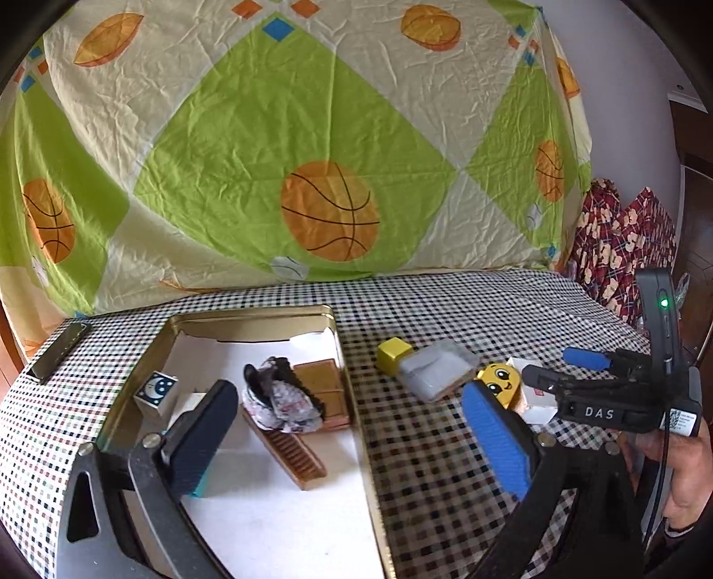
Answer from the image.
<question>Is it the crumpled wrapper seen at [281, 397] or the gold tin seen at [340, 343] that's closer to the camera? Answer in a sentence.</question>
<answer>Comparing how far the crumpled wrapper seen at [281, 397] and the gold tin seen at [340, 343] are from the camera, the nearer is the crumpled wrapper.</answer>
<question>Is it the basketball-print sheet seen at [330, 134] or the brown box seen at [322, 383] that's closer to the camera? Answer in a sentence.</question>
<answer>Comparing how far the basketball-print sheet seen at [330, 134] and the brown box seen at [322, 383] are from the camera, the nearer is the brown box.</answer>
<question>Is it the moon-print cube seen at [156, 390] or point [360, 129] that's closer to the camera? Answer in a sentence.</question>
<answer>Comparing how far the moon-print cube seen at [156, 390] and point [360, 129] are from the camera, the nearer is the moon-print cube seen at [156, 390].</answer>
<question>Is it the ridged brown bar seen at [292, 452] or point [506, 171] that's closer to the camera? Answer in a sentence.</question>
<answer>Comparing how far the ridged brown bar seen at [292, 452] and point [506, 171] are from the camera, the nearer is the ridged brown bar seen at [292, 452].</answer>
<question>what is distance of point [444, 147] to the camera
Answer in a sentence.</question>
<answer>Looking through the camera, point [444, 147] is about 15.4 in away.</answer>
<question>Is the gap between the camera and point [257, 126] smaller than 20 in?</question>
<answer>yep</answer>
